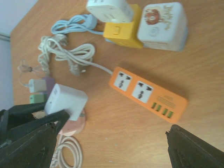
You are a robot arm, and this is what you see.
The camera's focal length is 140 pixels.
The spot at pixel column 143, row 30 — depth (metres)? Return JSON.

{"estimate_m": 0.214}

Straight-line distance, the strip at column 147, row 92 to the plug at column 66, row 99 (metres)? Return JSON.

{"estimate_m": 0.145}

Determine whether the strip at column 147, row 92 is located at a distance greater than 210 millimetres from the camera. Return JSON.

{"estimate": true}

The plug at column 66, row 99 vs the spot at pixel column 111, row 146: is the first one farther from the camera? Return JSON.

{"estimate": false}

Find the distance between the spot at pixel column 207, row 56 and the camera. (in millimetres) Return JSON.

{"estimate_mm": 235}

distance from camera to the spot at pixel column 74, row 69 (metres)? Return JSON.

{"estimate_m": 0.381}

